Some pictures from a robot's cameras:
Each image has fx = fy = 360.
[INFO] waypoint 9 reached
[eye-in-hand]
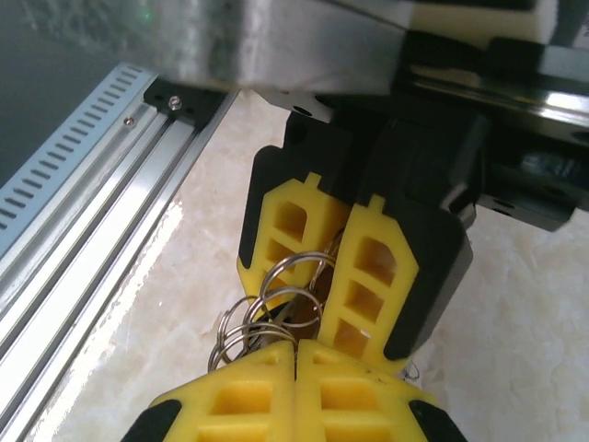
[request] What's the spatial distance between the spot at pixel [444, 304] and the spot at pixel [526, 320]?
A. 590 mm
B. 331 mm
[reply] B.
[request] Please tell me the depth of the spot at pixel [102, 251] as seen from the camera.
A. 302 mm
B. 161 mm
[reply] A.
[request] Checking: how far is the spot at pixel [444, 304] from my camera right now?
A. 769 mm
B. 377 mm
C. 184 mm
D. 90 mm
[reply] D.
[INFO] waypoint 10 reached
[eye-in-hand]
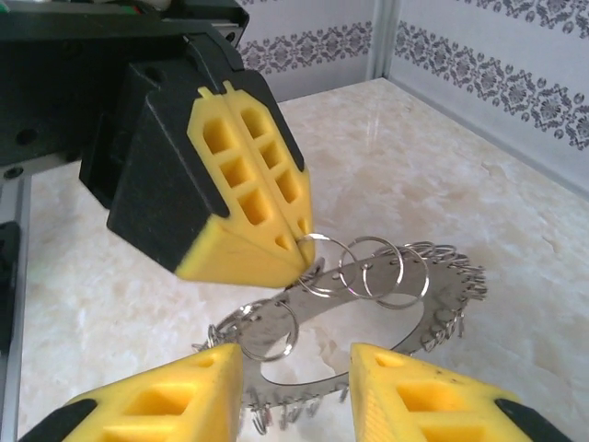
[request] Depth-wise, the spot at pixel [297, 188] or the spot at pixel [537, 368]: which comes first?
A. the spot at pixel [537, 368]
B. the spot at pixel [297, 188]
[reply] B.
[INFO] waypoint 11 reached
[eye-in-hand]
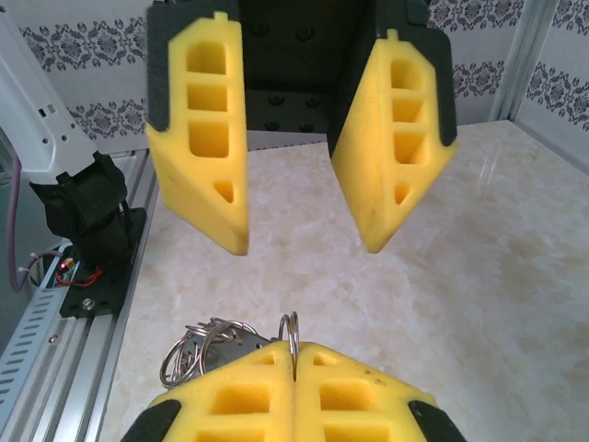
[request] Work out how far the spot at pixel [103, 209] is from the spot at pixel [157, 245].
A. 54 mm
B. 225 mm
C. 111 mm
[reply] C.
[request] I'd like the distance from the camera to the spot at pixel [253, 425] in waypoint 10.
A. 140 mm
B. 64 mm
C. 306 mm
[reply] C.
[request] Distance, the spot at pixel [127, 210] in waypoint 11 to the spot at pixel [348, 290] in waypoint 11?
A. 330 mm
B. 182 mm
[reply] A.
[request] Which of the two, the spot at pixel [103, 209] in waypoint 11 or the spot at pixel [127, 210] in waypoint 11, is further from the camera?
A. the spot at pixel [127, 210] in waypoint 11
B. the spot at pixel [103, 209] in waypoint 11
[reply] A.
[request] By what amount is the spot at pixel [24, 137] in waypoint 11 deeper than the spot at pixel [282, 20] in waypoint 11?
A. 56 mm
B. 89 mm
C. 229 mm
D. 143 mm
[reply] C.
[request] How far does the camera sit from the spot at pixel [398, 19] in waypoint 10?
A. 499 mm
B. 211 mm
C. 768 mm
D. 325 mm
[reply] C.
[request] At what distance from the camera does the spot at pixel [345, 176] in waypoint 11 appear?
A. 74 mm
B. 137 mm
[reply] B.
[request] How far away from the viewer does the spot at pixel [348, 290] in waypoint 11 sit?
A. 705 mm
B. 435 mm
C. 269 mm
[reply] B.
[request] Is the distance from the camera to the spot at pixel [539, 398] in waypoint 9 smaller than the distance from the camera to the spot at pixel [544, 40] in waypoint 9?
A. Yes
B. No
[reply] B.
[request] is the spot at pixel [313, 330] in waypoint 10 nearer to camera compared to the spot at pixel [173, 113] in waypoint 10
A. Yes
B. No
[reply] B.
